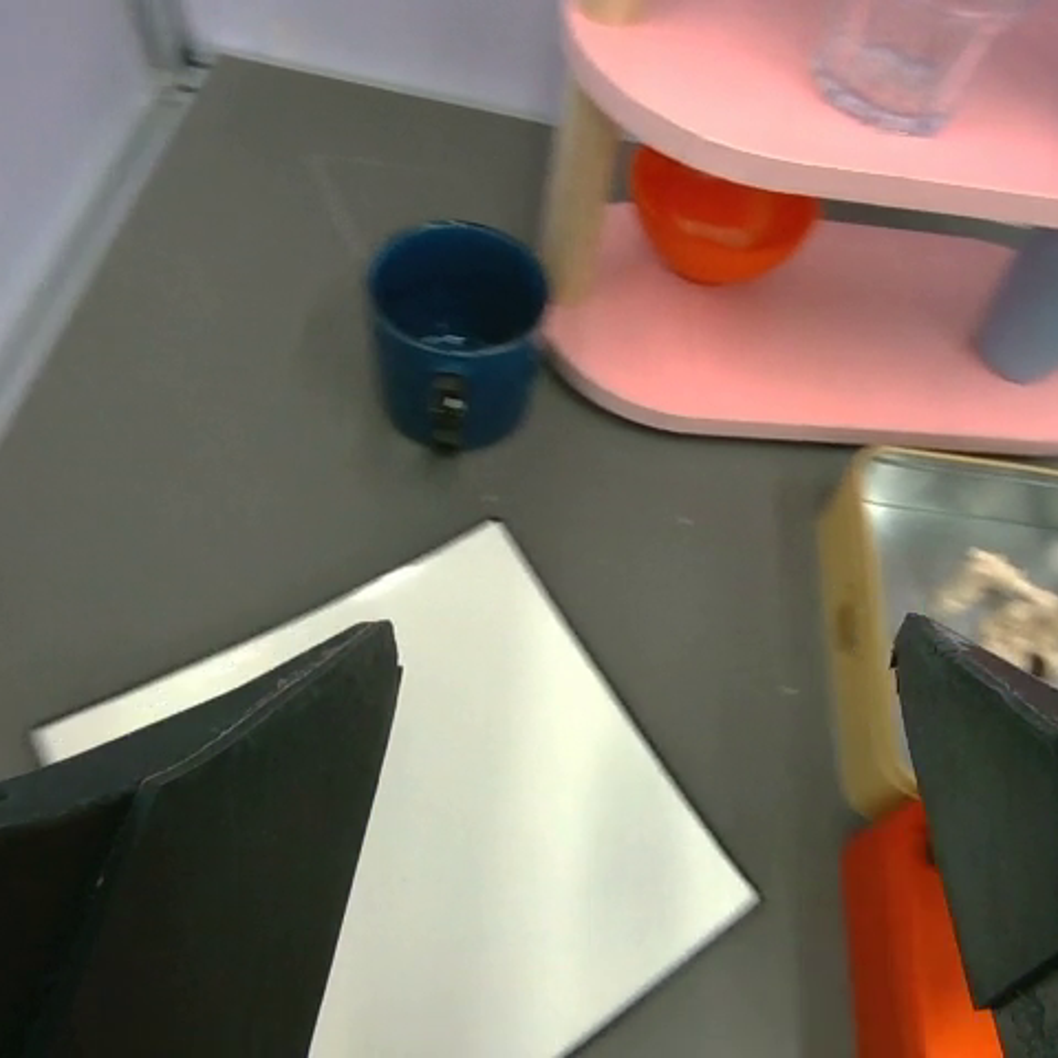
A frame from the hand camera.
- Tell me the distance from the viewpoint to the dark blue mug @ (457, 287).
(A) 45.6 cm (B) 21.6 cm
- A
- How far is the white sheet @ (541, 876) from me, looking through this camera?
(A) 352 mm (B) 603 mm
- A
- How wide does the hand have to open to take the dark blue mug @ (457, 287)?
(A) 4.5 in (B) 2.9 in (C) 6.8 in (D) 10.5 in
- B
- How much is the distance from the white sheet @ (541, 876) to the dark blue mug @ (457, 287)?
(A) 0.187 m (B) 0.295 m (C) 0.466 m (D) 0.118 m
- B
